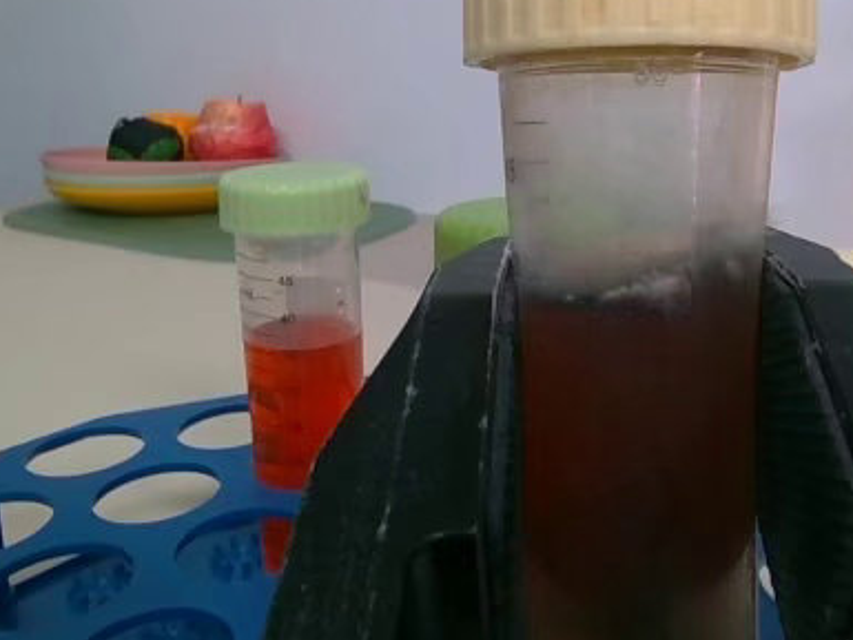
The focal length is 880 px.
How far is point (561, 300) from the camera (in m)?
0.079
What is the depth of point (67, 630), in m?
0.157
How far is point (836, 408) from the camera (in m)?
0.065
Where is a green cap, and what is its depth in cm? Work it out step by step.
Position in the image: (275, 198)
Endpoints: (220, 199), (368, 199)
Size in pixels = 368 − 220 = 148 px
Actual size ≈ 3.3 cm
Distance from the camera = focal length × actual size / size in pixels = 880 × 3.3 / 148 = 19.6 cm
